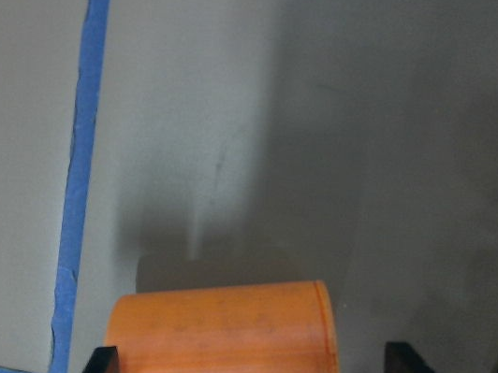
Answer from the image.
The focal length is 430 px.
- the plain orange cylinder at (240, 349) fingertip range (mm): 17
